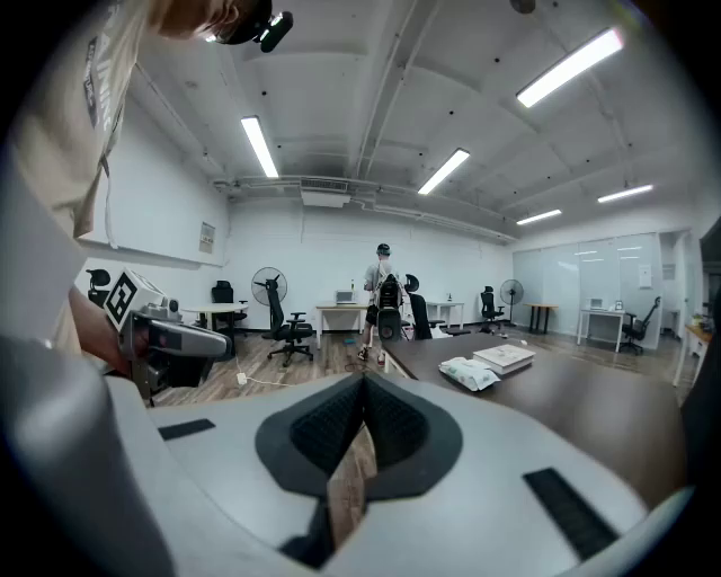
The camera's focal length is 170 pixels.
**Question:** quick check: point <488, 220> or point <297, 193> closer to cam? Tell me briefly.
**Answer:** Point <297, 193> is in front.

**Question:** Roughly how far is point <297, 193> from point <436, 378> in the actual scene (m)? Tell me briefly.
**Answer:** ~4.31 meters

**Question:** Which is closer to the camera if you compare point <388, 241> and point <436, 378>? Tell me briefly.
**Answer:** Point <436, 378>, it seems.

**Question:** Range to point <341, 218> (m)? Tell me briefly.
**Answer:** Looks like 3.80 meters.

